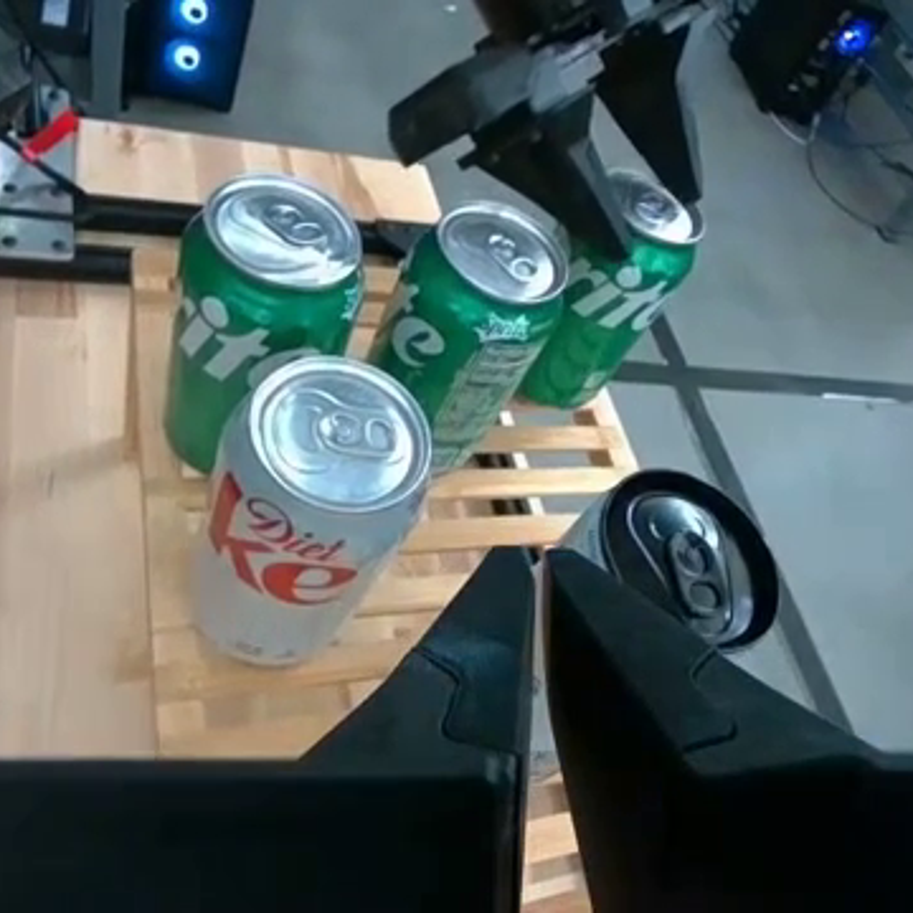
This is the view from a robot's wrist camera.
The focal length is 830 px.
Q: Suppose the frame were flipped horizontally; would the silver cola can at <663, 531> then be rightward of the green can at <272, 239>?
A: no
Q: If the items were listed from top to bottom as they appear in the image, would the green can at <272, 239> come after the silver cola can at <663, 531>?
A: no
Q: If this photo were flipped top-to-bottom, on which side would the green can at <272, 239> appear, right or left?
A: left
